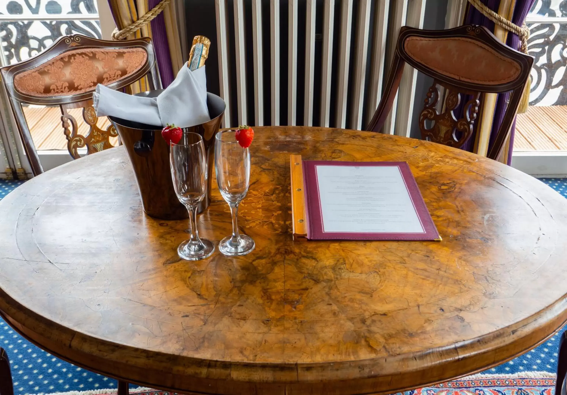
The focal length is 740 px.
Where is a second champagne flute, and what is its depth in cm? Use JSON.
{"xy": [232, 187], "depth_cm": 126.2}
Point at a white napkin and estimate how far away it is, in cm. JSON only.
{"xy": [160, 107], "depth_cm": 132.0}
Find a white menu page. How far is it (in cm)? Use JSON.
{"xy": [365, 200], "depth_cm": 143.2}
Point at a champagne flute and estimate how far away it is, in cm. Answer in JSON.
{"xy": [191, 190], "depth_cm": 125.6}
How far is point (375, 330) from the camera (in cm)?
112.5
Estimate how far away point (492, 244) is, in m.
1.31
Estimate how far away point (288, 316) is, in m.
1.15
